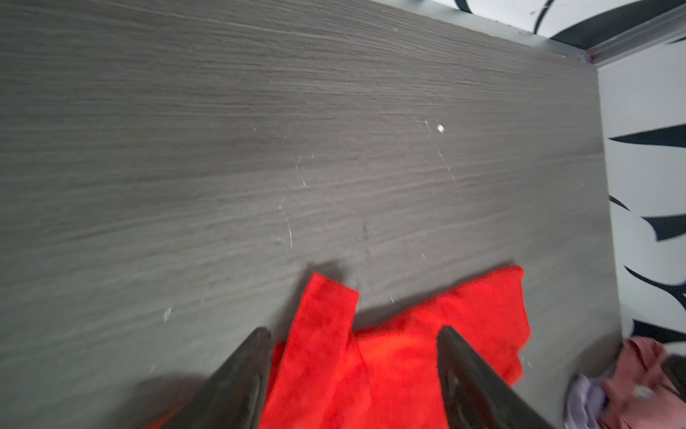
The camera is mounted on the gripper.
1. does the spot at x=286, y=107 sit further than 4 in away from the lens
yes
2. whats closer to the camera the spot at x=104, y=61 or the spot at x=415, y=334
the spot at x=104, y=61
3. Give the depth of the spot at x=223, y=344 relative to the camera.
about 6.1 in
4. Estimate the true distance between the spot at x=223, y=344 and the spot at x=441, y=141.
about 9.8 in
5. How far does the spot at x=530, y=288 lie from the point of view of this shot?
about 12.3 in
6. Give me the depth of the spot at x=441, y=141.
about 9.8 in
